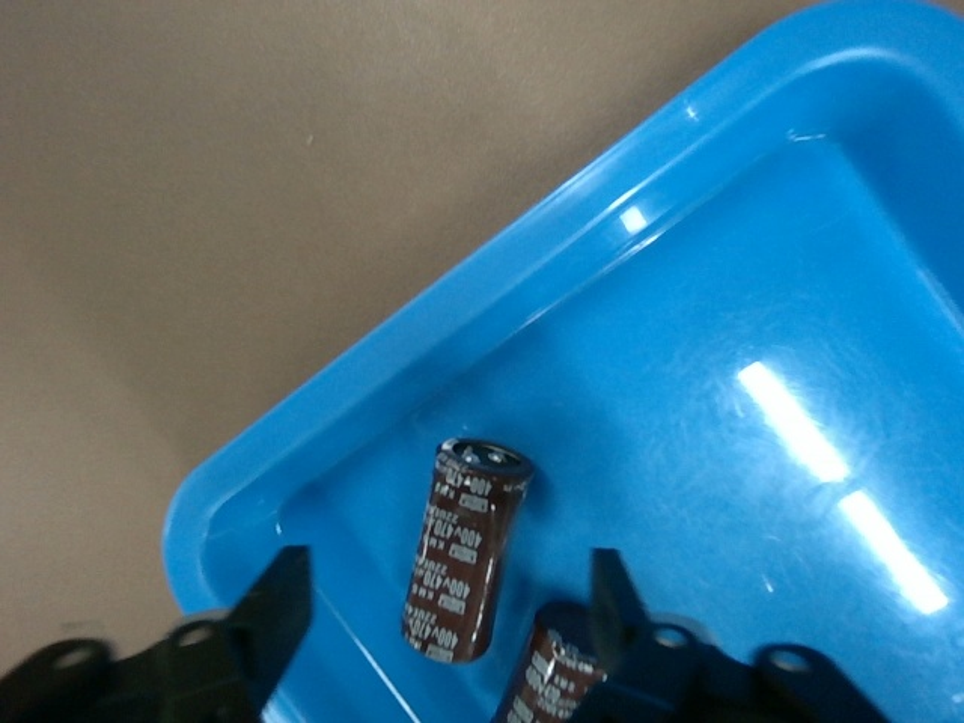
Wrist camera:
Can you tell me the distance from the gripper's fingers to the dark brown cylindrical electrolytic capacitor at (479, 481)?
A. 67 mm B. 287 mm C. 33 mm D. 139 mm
C. 33 mm

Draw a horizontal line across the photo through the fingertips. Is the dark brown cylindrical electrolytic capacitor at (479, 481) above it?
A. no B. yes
B. yes

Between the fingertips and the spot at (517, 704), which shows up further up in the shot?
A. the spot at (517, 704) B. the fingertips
B. the fingertips

